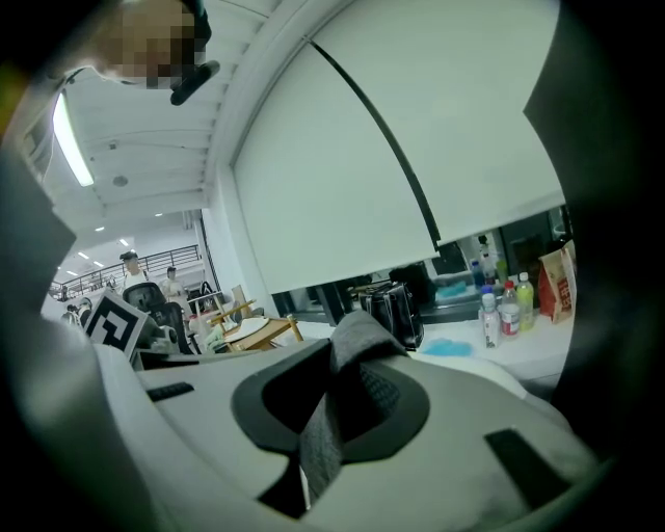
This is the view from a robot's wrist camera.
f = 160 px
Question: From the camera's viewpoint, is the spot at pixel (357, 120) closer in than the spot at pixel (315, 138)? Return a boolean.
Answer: true

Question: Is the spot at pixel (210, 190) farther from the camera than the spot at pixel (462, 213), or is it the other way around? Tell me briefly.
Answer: It's the spot at pixel (210, 190).

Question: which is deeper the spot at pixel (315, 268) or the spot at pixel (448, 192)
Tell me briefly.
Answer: The spot at pixel (315, 268) is the more distant one.

